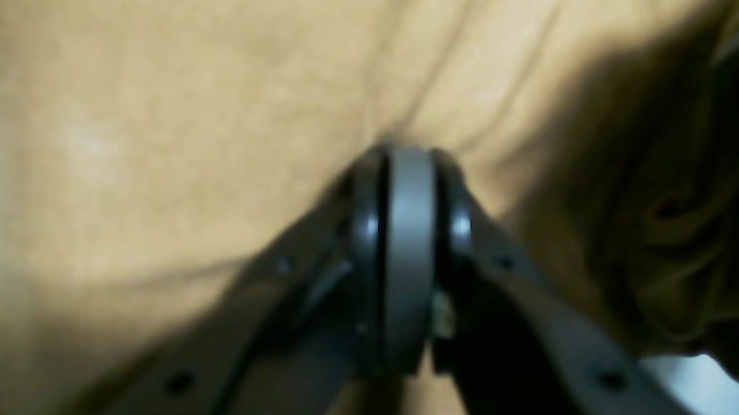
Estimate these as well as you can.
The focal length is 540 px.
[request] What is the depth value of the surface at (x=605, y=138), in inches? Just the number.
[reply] 6.0
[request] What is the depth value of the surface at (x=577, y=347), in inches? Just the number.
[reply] 2.7
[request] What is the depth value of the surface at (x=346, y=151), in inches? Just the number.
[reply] 4.4
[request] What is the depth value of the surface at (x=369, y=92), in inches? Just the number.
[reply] 4.3
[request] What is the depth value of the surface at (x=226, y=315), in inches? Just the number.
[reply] 3.0
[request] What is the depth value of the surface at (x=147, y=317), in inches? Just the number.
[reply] 3.8
